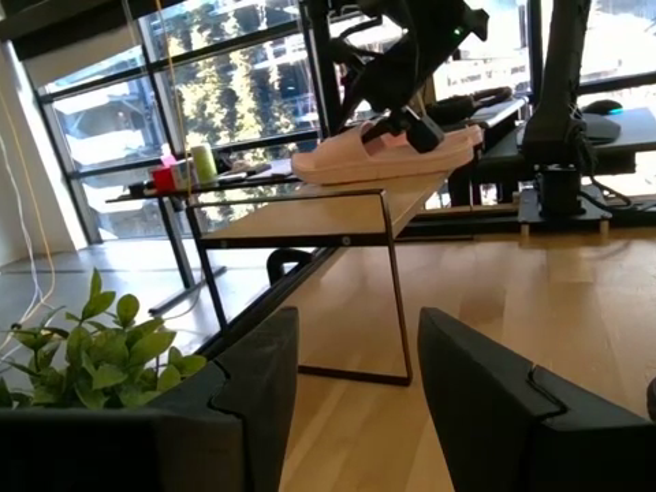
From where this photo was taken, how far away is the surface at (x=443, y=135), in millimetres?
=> Around 543 mm.
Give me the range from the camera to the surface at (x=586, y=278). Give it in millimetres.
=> Around 528 mm.
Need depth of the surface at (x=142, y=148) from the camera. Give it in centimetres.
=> Around 369.1 cm.
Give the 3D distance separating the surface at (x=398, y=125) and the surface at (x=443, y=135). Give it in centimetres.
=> Around 5.7 cm.
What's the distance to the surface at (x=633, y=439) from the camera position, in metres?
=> Around 0.043 m.
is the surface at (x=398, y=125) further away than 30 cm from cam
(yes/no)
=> Yes.
